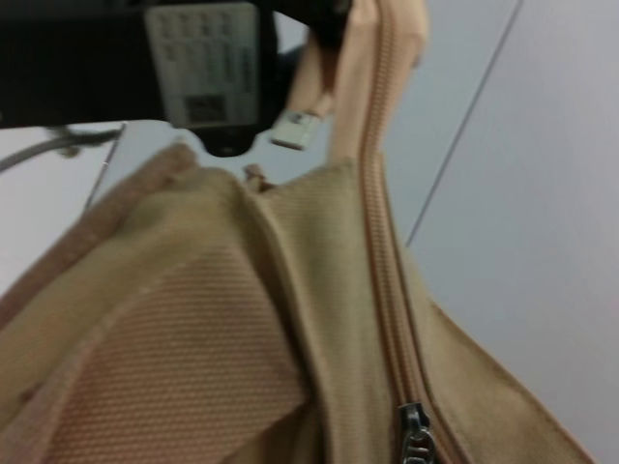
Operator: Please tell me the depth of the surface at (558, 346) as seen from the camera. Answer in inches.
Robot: 18.0
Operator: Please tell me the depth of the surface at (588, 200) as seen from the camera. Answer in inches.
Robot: 18.4
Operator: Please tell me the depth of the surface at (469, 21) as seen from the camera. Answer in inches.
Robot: 21.2
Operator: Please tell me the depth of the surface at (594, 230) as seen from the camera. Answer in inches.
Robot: 18.2
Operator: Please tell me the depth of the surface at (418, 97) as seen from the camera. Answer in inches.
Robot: 21.5
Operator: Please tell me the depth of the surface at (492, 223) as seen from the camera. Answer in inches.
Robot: 19.5
